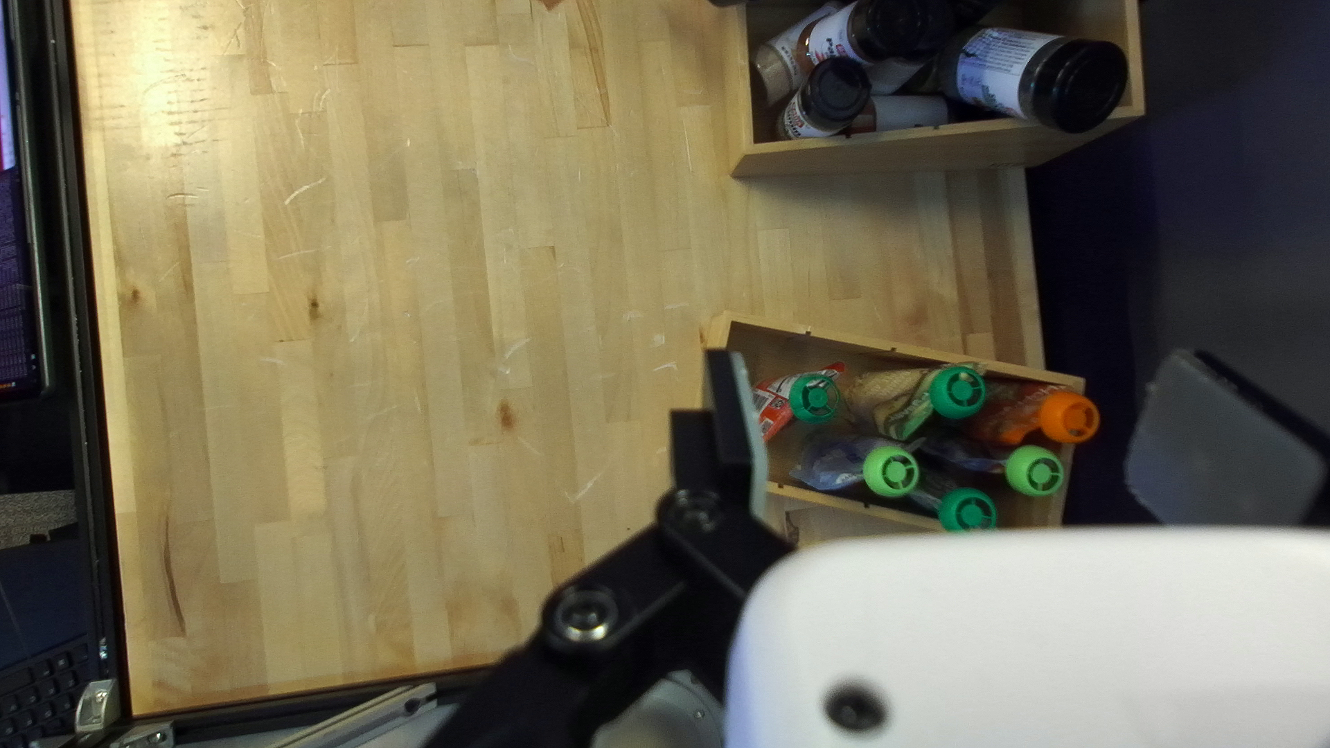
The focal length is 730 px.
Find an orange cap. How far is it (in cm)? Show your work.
Location: (1069, 414)
Edges: (1060, 442), (1077, 393)
Size in the image = √((1077 − 1060)² + (442 − 393)²) = 52 px
Actual size ≈ 3.2 cm
Distance = focal length × actual size / size in the image = 730 × 3.2 / 52 = 44.9 cm
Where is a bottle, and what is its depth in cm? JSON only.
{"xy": [1046, 79], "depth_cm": 45.4}
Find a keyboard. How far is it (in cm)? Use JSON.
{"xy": [43, 684], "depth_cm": 55.8}
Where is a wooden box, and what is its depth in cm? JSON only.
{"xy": [787, 349], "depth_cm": 60.4}
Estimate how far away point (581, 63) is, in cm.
60.0
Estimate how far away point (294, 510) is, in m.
0.574
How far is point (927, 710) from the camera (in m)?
0.069
